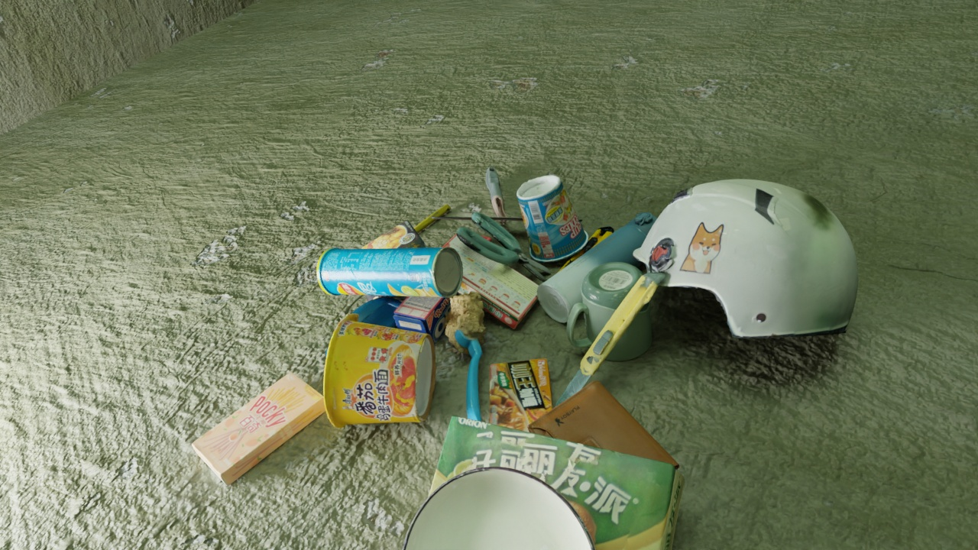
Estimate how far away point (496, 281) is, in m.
0.997
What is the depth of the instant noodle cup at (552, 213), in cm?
108.8
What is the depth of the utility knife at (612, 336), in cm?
83.2
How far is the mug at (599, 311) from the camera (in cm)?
89.3
